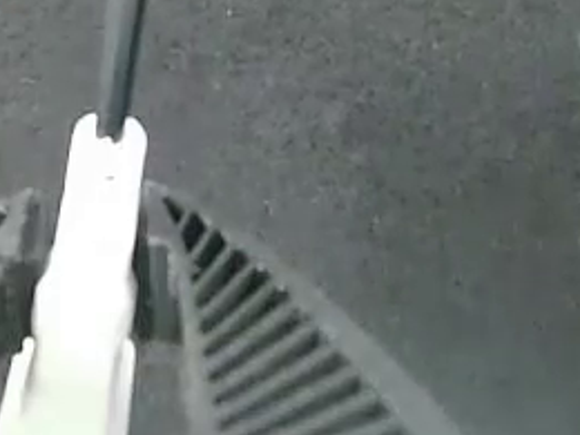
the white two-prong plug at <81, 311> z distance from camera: 11.9 centimetres.
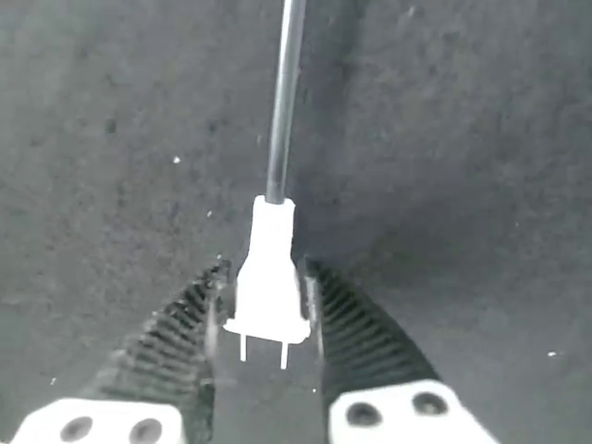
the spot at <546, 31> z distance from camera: 10.3 centimetres.
